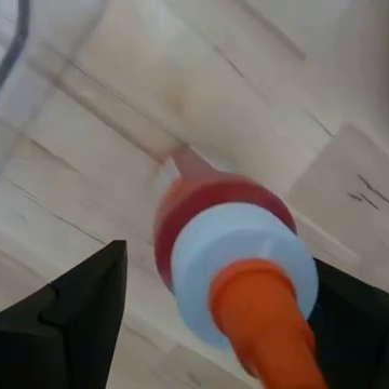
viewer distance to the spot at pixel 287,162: 6.4 inches
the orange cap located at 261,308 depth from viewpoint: 2.3 inches
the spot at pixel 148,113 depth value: 5.9 inches
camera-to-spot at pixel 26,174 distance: 5.9 inches
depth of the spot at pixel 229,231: 2.7 inches
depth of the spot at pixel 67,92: 5.7 inches
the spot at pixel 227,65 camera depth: 5.9 inches
